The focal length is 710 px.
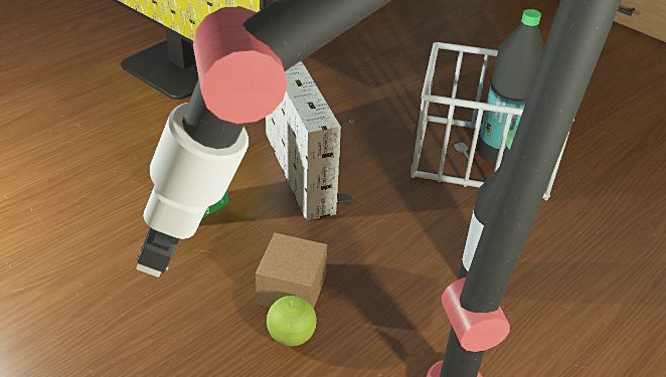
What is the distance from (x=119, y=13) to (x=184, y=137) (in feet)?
4.607

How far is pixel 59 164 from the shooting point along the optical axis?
1.371 m

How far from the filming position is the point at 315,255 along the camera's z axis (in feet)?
3.654

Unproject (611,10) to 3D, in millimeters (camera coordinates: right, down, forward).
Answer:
(237, -152, 605)

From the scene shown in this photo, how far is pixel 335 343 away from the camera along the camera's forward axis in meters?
1.082

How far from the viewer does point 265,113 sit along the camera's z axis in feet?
1.766

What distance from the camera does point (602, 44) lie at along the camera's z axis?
24.90 inches

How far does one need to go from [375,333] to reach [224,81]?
26.62 inches

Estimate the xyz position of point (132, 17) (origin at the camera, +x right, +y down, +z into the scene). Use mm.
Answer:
(-521, -444, 1820)

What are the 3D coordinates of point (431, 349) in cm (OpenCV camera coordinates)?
(14.8, 24.4, 108.2)

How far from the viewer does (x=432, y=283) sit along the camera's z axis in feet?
3.874

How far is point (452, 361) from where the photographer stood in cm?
93.9

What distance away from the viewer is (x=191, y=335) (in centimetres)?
108.2

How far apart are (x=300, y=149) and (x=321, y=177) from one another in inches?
2.39

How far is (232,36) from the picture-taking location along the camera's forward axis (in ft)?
1.686
